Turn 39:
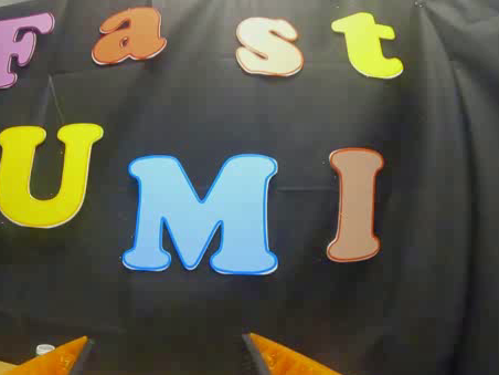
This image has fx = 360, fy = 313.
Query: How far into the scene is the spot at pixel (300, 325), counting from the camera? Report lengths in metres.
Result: 0.791
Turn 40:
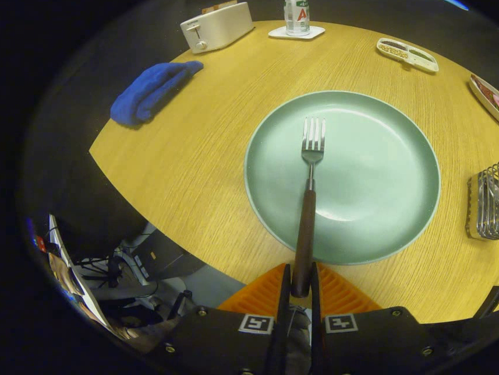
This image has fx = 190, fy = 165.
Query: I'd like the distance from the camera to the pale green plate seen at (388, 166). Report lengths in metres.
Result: 0.164
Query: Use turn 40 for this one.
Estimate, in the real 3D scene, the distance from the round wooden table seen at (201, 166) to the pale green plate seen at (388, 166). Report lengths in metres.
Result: 0.221
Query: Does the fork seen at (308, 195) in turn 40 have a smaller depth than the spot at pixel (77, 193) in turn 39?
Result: yes
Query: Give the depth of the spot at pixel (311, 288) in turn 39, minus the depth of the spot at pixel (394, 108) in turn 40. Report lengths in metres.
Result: 0.650
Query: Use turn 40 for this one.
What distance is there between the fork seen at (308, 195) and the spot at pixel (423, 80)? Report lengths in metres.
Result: 0.361
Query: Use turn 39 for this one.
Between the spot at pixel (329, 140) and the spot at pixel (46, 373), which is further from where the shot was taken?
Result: spot at pixel (329, 140)
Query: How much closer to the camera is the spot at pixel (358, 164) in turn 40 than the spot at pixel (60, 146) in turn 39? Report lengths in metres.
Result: 0.656
